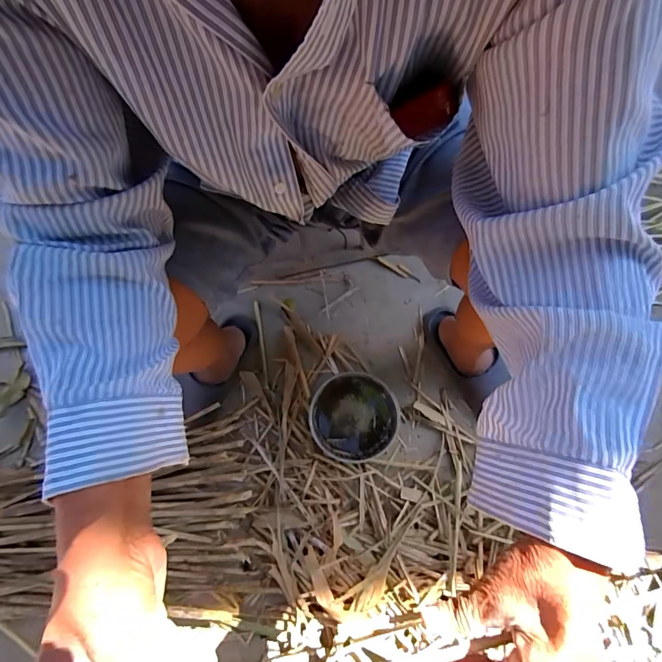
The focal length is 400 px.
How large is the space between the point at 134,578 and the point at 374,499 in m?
0.569

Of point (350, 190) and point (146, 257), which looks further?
point (350, 190)

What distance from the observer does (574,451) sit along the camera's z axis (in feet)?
0.866

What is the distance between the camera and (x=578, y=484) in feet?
0.839

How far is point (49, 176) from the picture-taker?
254 millimetres

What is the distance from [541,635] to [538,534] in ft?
0.187

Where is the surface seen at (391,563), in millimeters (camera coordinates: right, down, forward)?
(105, 401, 688)

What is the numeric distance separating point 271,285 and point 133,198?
0.582 m

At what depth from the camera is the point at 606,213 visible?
252mm

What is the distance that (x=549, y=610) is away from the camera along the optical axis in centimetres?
24.9

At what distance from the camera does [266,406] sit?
799 mm

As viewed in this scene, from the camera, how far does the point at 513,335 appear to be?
334 millimetres

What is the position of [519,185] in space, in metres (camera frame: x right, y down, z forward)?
(0.135, -0.104, 0.285)

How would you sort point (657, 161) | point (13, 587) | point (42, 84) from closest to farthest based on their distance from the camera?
1. point (42, 84)
2. point (657, 161)
3. point (13, 587)

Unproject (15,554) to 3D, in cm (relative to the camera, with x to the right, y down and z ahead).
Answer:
(-54.4, 38.4, 68.7)

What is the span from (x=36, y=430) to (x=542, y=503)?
90.4 cm

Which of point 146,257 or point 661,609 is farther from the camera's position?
point 661,609

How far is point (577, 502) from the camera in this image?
253 millimetres

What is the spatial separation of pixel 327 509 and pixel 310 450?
0.364ft

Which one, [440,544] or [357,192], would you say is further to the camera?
[440,544]

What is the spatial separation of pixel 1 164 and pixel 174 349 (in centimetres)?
16.5

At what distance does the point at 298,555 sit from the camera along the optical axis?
27.63 inches

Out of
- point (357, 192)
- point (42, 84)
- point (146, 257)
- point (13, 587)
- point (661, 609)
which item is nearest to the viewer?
point (42, 84)
